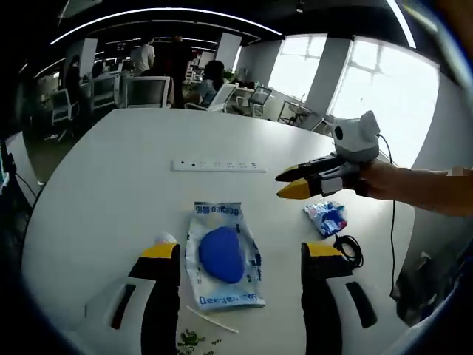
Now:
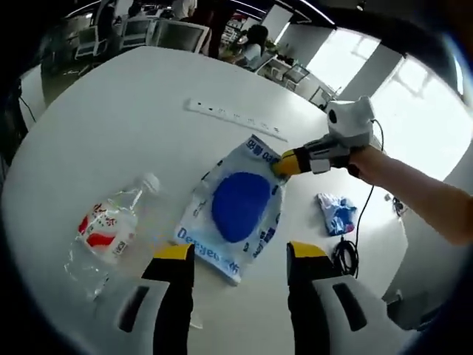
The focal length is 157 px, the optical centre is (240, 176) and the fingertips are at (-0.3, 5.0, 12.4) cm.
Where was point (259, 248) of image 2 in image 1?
[259, 272]
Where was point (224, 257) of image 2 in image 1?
[241, 294]
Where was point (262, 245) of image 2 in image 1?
[259, 269]
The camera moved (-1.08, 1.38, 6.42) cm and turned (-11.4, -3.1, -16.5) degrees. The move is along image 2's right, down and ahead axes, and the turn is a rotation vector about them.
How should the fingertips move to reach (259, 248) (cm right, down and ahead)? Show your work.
In image 1: (259, 272)
Lens distortion: too large to triangulate
Estimated depth: about 20.7 cm
Right of the camera: about 2.7 cm
Down from the camera: about 10.4 cm
From the fingertips = (right, down, depth) - fingertips = (2.7, 10.4, 20.7) - (-0.3, 5.0, 12.4) = (3.0, 5.4, 8.3) cm
Between the fingers? no
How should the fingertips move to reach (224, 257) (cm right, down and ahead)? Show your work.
In image 1: (241, 294)
Lens distortion: too large to triangulate
Estimated depth: about 17.9 cm
Right of the camera: about -2.1 cm
Down from the camera: about 10.4 cm
From the fingertips = (right, down, depth) - fingertips = (-2.1, 10.4, 17.9) - (-0.3, 5.0, 12.4) = (-1.8, 5.4, 5.5) cm
Between the fingers? no
